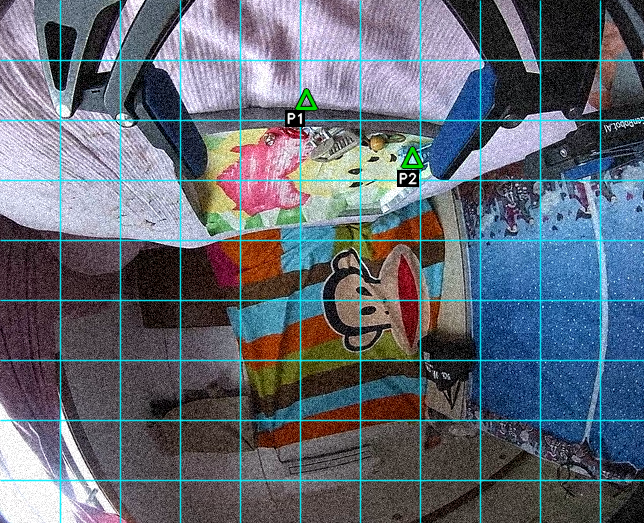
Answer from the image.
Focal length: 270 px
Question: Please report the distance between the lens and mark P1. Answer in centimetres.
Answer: 21.9 cm

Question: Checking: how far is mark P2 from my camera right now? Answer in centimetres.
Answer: 29.9 cm

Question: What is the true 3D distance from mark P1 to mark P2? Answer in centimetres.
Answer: 15.3 cm

